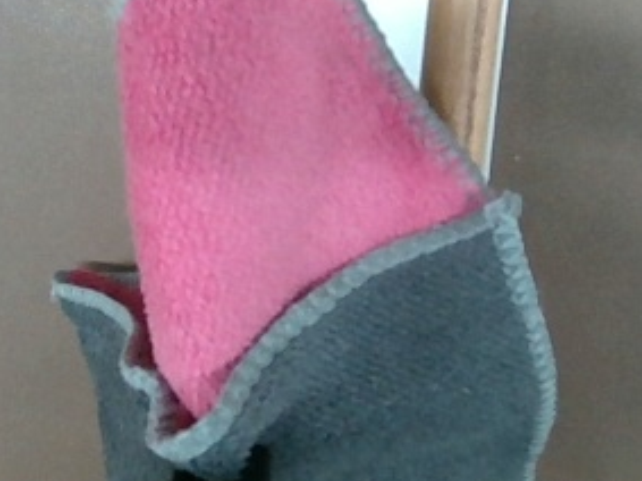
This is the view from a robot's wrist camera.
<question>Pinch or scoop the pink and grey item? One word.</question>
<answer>Pinch</answer>
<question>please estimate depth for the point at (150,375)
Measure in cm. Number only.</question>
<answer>15.5</answer>
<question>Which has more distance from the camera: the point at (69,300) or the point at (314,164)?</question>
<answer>point at (69,300)</answer>
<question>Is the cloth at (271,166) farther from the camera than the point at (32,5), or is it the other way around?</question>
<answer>point at (32,5)</answer>
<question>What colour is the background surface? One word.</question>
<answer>Brown</answer>
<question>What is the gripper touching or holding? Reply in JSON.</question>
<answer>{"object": "cloth"}</answer>
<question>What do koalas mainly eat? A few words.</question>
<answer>Eucalyptus leaves</answer>
